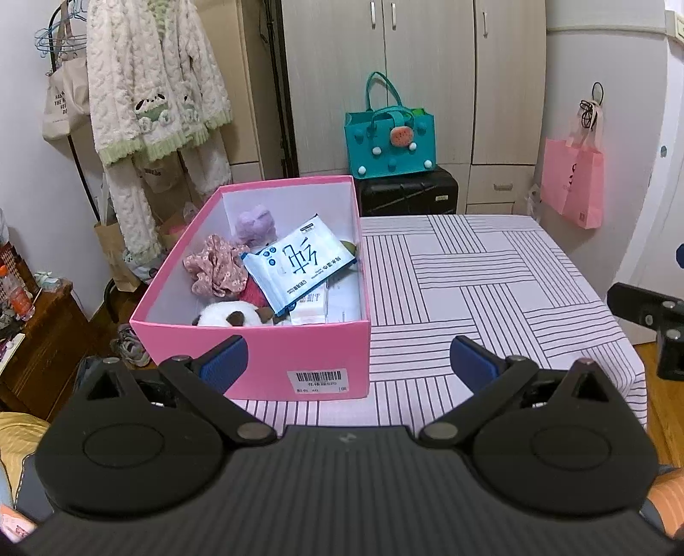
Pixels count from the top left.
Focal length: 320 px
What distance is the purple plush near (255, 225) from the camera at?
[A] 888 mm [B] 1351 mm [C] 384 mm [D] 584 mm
C
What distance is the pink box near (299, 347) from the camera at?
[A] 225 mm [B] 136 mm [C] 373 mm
A
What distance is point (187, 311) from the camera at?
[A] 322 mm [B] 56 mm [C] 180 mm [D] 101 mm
A
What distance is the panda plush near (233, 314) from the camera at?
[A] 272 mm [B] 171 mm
A
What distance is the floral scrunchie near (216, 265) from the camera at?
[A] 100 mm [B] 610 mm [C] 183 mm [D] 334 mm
D
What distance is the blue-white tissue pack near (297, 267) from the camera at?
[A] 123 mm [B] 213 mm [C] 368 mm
C
